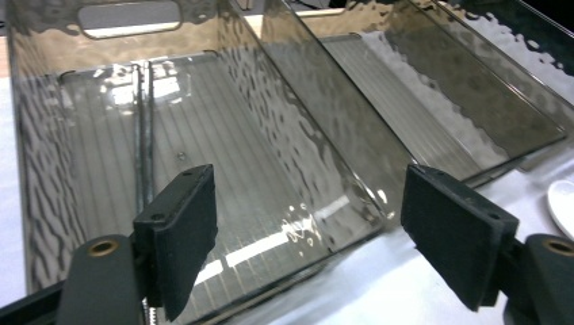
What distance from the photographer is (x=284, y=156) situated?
0.237 meters

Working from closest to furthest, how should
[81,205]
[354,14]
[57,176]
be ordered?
[57,176], [81,205], [354,14]

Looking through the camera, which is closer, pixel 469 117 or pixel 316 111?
pixel 316 111

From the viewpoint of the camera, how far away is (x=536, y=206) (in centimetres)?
28.4

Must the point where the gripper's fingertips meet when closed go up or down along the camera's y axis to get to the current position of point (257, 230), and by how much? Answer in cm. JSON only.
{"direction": "down", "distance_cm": 4.2}

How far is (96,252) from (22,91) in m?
0.157

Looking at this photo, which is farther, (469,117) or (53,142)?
(469,117)

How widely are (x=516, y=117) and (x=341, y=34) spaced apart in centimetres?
22.9

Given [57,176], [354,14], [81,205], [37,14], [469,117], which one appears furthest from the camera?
[354,14]

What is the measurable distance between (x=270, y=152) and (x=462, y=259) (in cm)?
19.2

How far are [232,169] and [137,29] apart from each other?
161 mm

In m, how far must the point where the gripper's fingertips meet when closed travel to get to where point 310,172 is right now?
0.096

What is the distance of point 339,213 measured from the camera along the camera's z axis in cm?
19.2

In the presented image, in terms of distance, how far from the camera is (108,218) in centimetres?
19.8

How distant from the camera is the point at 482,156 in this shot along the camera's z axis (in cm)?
29.3

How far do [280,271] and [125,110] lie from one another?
0.188 m

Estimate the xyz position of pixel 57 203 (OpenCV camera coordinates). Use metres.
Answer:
(-0.124, 0.022, 0.157)

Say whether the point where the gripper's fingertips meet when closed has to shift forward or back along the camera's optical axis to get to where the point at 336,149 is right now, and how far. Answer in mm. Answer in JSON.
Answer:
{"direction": "forward", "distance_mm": 63}

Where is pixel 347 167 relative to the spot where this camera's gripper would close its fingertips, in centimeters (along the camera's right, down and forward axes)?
(2.5, -0.5, 5.6)

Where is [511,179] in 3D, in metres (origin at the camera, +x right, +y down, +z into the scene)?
(0.230, 0.017, 0.300)

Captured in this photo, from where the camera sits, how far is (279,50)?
0.991ft

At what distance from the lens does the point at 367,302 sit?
20.1 centimetres

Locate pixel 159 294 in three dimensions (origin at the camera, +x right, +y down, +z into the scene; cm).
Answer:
(-3.0, 3.1, 6.9)

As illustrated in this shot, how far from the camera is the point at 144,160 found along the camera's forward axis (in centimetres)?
22.8

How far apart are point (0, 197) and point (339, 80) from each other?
0.247 m

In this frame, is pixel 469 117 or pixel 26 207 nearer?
pixel 26 207

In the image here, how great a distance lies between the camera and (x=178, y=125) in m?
0.254
